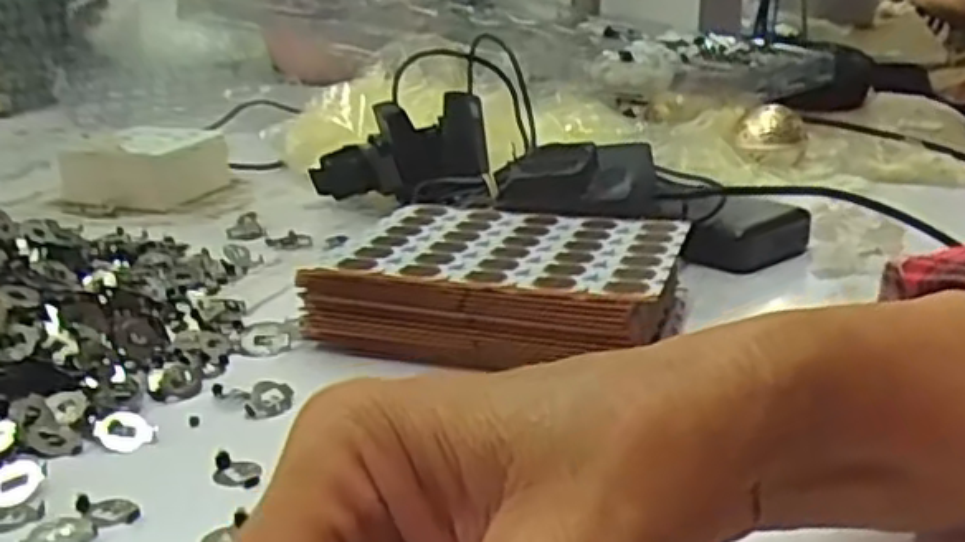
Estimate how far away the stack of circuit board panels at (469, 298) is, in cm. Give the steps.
Edges: (294, 278), (673, 303)
Actual span ≈ 17.9 cm
Apparent span = √((673 - 294)² + (303 - 278)²) = 380 px
Focal length ≈ 960 px
Depth = focal length × actual span / apparent span = 960 × 17.9 / 380 = 45.2 cm
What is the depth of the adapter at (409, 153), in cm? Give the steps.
Edges: (308, 170), (486, 144)
Actual span ≈ 12.4 cm
Apparent span = √((486 - 308)² + (170 - 144)²) = 180 px
Depth = focal length × actual span / apparent span = 960 × 12.4 / 180 = 66.1 cm
